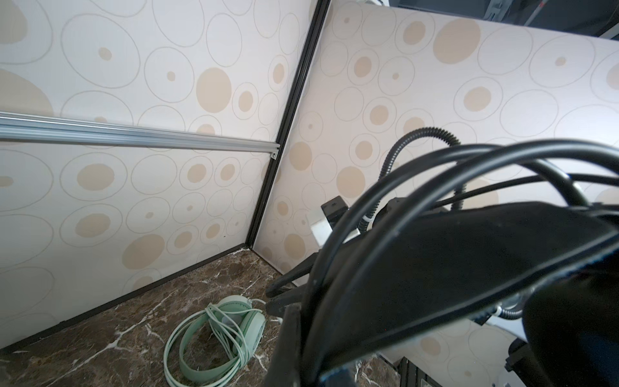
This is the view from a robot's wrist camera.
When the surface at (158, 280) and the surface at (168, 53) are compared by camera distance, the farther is the surface at (158, 280).
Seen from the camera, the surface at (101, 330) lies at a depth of 0.494 m.
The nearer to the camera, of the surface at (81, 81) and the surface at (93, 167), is the surface at (81, 81).
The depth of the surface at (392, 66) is 0.664 m.
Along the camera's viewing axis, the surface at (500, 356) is 0.620 m out.
